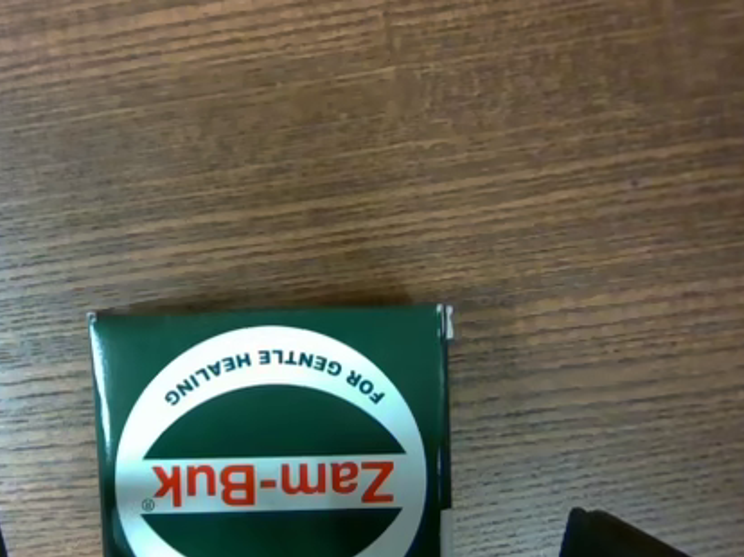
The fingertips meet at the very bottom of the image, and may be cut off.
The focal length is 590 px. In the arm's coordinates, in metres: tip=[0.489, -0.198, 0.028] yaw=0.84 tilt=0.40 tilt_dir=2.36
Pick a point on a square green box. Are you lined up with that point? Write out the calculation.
Square green box: at (274, 477)
Spot straight below the gripper: (296, 511)
Offset right in the picture ≈ -0.004 m
Offset up in the picture ≈ 0.006 m
Picture right, in the arm's axes = (cos(yaw), sin(yaw)) = (cos(0.84), sin(0.84)) = (0.667, 0.745)
Picture up, in the arm's axes = (-sin(yaw), cos(yaw)) = (-0.745, 0.667)
Move = offset right · picture right + offset up · picture up = -0.004 · (0.667, 0.745) + 0.006 · (-0.745, 0.667) = (-0.007, 0.001) m
Goal = tip + move = (0.489, -0.198) + (-0.007, 0.001) = (0.482, -0.197) m
Distance to move = √((-0.007)² + 0.001²) = 0.007 m
Lined up (within 0.02 m)? 0.007 < 0.02, so yes
